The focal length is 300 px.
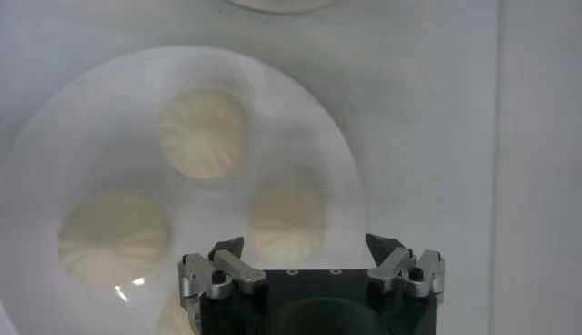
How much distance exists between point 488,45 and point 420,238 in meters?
0.277

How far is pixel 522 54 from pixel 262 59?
37.1cm

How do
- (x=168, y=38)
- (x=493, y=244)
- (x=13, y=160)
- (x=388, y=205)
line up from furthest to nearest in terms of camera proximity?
(x=493, y=244)
(x=388, y=205)
(x=168, y=38)
(x=13, y=160)

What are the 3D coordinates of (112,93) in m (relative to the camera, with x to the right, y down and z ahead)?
(-0.153, -0.067, 0.251)

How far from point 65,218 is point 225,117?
160mm

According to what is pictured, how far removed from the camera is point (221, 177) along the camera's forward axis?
0.293m

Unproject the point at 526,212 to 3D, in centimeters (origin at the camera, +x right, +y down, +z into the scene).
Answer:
(32.3, 5.4, 41.0)

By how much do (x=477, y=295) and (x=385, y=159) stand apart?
0.222 m

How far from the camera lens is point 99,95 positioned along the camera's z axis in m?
0.247

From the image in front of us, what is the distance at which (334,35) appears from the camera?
1.104ft

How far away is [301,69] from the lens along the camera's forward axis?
32.4 centimetres

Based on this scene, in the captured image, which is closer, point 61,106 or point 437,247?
point 61,106

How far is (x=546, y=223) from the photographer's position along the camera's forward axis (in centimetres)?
41.9

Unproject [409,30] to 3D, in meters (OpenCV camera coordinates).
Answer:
(0.142, -0.174, 0.365)

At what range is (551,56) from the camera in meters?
0.430

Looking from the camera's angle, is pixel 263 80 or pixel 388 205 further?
pixel 388 205

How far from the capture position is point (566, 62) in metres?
0.438

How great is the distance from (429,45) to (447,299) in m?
0.317

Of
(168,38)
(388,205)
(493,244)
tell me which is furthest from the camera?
(493,244)

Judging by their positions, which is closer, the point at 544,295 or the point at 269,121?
the point at 269,121

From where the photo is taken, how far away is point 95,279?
0.252 meters

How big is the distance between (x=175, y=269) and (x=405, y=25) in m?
0.376

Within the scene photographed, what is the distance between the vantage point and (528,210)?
1.349ft
